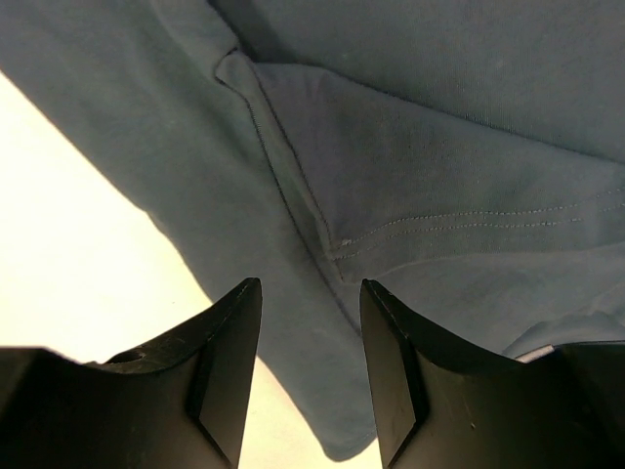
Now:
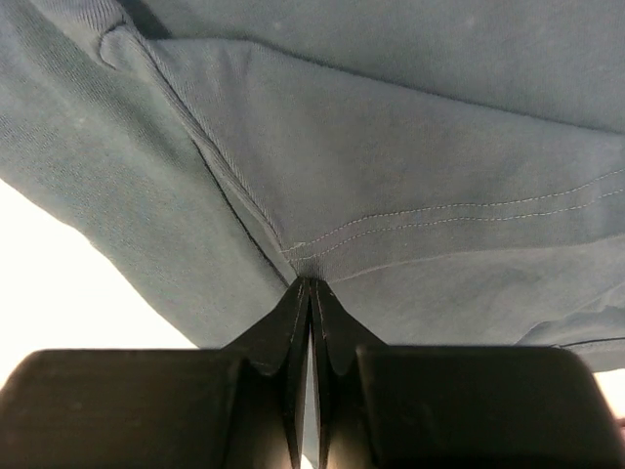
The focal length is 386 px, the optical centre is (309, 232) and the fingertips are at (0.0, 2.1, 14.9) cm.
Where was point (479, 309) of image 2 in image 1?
[485, 307]
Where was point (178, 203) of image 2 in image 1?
[240, 198]
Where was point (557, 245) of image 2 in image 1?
[559, 252]
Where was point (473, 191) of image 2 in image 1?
[491, 201]
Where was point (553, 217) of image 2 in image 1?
[557, 226]
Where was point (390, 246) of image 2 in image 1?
[418, 246]
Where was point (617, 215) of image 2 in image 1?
[610, 228]
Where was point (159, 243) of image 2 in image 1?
[218, 232]
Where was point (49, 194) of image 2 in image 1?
[133, 183]
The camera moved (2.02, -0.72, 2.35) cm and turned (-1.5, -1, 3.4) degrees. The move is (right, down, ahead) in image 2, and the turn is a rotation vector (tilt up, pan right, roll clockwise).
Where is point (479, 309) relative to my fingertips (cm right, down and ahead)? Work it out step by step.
In image 1: (485, 307)
Lens distortion: small
With the camera's turn undone = (485, 307) rotated by (1.5, 1, -3.4) degrees = (496, 286)
Shift in y = 286 - 309 = -23 px
Pixels from centre = 286 - 232 = 54 px
Depth = (focal length × move down - pixels from centre × move ahead) / shift = (386 × (-0.72) - 54 × 2.35) / (-23) = (-277.92 - 126.9) / (-23) = -404.82 / (-23) = 17.6 cm
Right of the camera = (x - centre x) × depth / focal length = (479 - 309) × 17.6 / 386 = 7.8 cm
Down from the camera = (y - centre y) × depth / focal length = (309 - 232) × 17.6 / 386 = 3.5 cm
From the fingertips = (right, down, depth) - fingertips = (7.8, 3.5, 17.6) - (0.0, 2.1, 14.9) = (7.8, 1.4, 2.7) cm
Between the fingers? no
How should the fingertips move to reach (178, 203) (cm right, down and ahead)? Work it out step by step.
In image 1: (240, 198)
Lens distortion: small
With the camera's turn undone = (240, 198) rotated by (1.5, 1, -3.4) degrees = (245, 192)
Shift in x = 245 - 178 = 67 px
Pixels from centre = 245 - 309 = -64 px
Depth = (focal length × move right - pixels from centre × move ahead) / shift = (386 × 2.02 - (-64) × 2.35) / 67 = (779.72 - (-150.4)) / 67 = 930.12 / 67 = 13.9 cm
Right of the camera = (x - centre x) × depth / focal length = (178 - 309) × 13.9 / 386 = -4.7 cm
Down from the camera = (y - centre y) × depth / focal length = (203 - 232) × 13.9 / 386 = -1.0 cm
From the fingertips = (right, down, depth) - fingertips = (-4.7, -1.0, 13.9) - (0.0, 2.1, 14.9) = (-4.7, -3.1, -1.0) cm
Between the fingers? no
